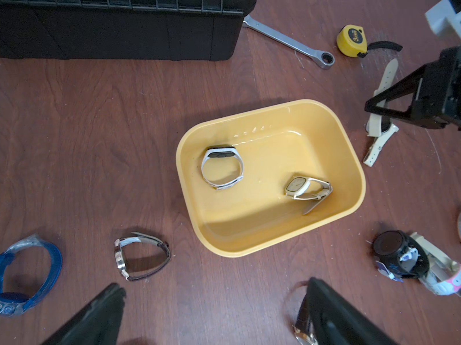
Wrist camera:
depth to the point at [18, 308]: 19.4 cm.
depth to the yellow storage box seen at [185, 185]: 24.3 cm.
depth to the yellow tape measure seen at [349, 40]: 40.2 cm.
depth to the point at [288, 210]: 31.3 cm.
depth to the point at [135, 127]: 30.0 cm.
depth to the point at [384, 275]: 30.6 cm.
